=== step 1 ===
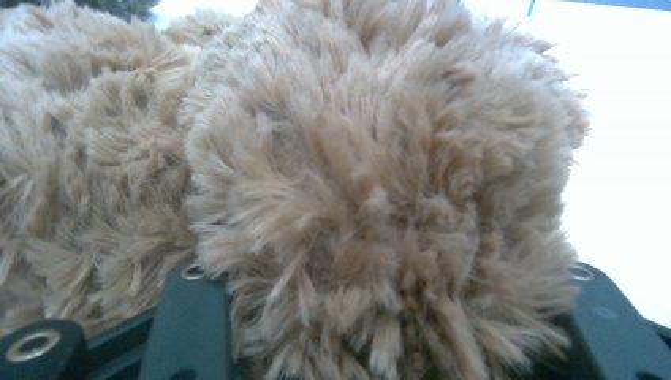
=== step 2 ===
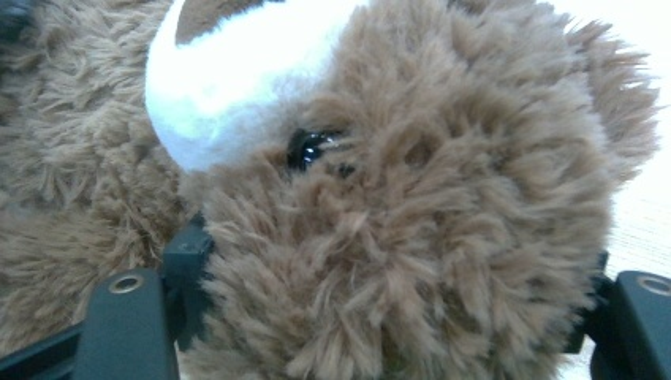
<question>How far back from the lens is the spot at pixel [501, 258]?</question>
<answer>6.5 cm from the camera.</answer>
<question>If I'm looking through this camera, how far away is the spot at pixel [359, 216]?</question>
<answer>Approximately 6.8 cm.</answer>
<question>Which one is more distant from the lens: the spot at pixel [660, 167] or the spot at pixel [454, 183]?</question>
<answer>The spot at pixel [660, 167], I'd say.</answer>
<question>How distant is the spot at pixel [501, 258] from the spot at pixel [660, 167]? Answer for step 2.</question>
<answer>It's about 16.8 cm.</answer>
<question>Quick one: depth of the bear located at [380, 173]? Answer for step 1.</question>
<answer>It's 6.7 cm away.</answer>
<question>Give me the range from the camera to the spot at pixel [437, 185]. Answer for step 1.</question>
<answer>Roughly 6.6 cm.</answer>
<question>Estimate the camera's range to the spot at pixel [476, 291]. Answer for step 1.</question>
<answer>6.5 cm from the camera.</answer>
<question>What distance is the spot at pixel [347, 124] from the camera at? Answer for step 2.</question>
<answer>Close to 7.1 cm.</answer>
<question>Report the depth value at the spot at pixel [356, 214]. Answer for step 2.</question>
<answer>Approximately 6.8 cm.</answer>
